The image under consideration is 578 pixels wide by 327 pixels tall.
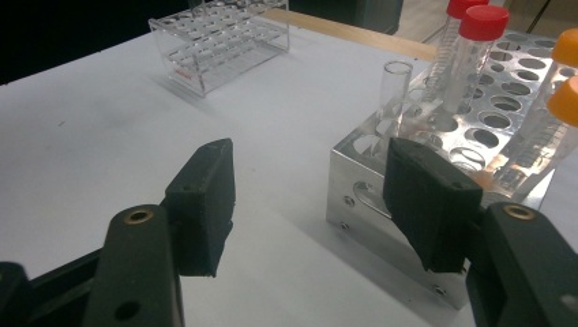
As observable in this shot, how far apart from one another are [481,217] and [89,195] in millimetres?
284

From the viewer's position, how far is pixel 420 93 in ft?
0.69

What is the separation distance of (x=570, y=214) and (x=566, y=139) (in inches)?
5.98

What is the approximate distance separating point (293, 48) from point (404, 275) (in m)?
0.35

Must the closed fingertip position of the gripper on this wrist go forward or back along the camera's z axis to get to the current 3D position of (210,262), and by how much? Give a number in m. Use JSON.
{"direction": "back", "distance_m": 0.036}

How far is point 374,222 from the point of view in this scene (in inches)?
7.41

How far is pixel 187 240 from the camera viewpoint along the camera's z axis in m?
0.07

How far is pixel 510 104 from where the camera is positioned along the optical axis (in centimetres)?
19.9

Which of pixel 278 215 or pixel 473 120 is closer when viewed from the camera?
pixel 473 120

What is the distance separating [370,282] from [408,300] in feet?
0.08

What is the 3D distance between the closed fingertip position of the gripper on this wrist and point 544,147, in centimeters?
10.6

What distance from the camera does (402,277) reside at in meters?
0.19

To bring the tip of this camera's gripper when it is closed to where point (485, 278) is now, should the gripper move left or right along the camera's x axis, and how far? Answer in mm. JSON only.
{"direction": "right", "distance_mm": 38}

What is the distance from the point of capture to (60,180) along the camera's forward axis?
26.7 centimetres

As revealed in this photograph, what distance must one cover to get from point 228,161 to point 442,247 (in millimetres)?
66

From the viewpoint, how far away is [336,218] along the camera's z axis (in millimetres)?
215

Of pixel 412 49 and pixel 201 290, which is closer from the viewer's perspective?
pixel 201 290

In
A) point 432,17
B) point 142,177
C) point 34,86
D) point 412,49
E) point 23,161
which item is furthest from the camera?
point 432,17

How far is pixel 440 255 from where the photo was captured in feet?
0.26

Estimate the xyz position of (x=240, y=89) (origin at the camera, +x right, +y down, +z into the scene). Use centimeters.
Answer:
(-5.9, -9.1, 36.4)

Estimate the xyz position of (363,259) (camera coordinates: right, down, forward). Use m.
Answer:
(0.051, 0.066, 0.203)

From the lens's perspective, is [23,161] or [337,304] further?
[23,161]

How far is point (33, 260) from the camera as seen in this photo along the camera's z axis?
0.21 metres

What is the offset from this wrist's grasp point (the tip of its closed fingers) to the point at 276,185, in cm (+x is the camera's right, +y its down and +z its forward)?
(-2.0, 1.3, 14.1)

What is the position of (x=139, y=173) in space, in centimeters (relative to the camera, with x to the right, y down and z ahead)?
(-13.6, 0.9, 26.9)

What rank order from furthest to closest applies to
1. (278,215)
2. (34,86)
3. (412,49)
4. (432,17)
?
(432,17) > (412,49) > (34,86) > (278,215)

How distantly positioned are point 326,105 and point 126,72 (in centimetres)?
28.3
